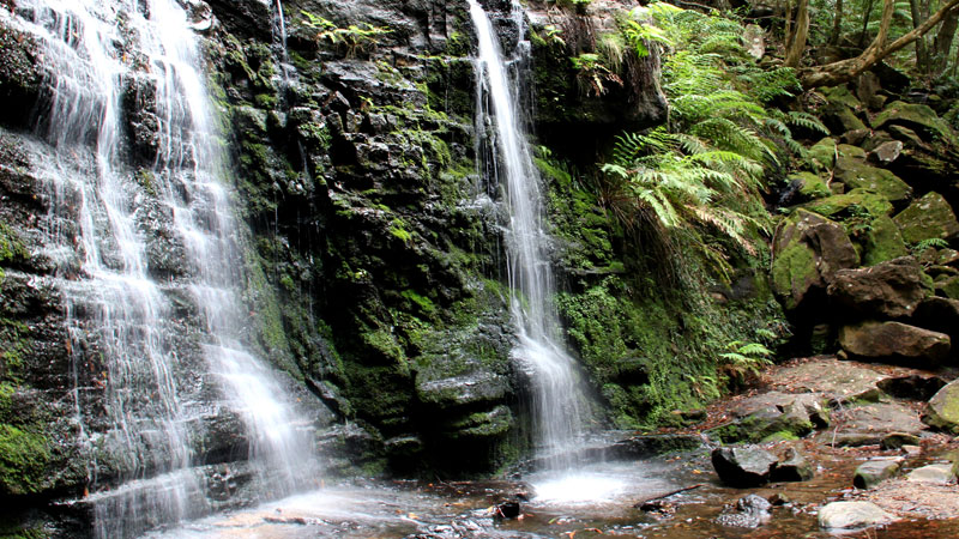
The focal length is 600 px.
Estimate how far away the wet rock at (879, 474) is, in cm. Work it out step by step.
Edge pixels: (852, 484), (901, 462)
Actual size ≈ 37.7 cm
Size in the image = √((901 - 852)² + (484 - 462)²) = 54 px
Distance = focal length × actual size / size in the image = 600 × 37.7 / 54 = 418.9 cm
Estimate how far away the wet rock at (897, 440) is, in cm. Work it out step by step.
Edge pixels: (880, 441), (920, 440)
Actual size ≈ 35.3 cm
Size in the image = √((920 - 880)² + (441 - 440)²) = 40 px
Distance = focal length × actual size / size in the image = 600 × 35.3 / 40 = 529.5 cm
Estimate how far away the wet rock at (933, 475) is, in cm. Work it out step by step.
Edge pixels: (905, 476), (954, 476)
Actual size ≈ 33.7 cm
Size in the image = 954 - 905 = 49 px
Distance = focal length × actual size / size in the image = 600 × 33.7 / 49 = 412.7 cm
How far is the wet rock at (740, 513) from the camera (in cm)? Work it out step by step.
Edge pixels: (721, 513), (770, 517)
Actual size ≈ 31.7 cm
Size in the image = √((770 - 721)² + (517 - 513)²) = 49 px
Distance = focal length × actual size / size in the image = 600 × 31.7 / 49 = 388.2 cm
